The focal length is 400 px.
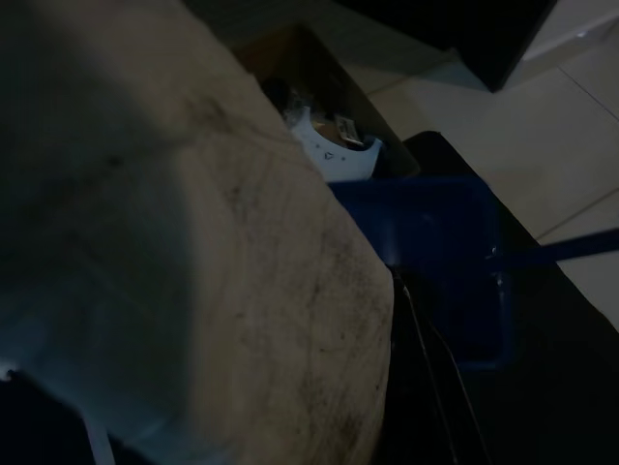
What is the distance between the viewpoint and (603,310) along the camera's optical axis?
584mm

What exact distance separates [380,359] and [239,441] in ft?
0.087

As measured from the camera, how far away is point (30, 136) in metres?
0.049

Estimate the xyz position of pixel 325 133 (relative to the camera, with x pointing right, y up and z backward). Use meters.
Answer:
(0.021, 0.149, -0.583)

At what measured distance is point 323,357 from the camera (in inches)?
2.42

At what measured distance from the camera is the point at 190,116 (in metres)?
0.060

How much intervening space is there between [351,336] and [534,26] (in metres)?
0.818

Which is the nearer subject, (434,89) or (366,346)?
(366,346)

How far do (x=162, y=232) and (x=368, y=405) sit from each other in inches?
1.67

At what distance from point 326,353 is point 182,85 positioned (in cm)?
4.7

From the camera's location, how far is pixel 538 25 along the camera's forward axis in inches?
26.68

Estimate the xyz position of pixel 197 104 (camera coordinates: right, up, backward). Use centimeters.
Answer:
(-1.8, 2.0, -6.2)

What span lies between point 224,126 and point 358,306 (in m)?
0.037

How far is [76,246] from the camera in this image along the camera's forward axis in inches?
2.01

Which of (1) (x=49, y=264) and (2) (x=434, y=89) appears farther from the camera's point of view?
(2) (x=434, y=89)

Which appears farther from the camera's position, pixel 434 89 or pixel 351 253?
pixel 434 89

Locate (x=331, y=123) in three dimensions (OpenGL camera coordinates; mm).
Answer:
(30, 167, -596)

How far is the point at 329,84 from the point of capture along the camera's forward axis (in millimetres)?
643

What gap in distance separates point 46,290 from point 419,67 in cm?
85.9

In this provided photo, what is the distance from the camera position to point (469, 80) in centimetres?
79.3

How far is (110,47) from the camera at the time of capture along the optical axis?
53 millimetres
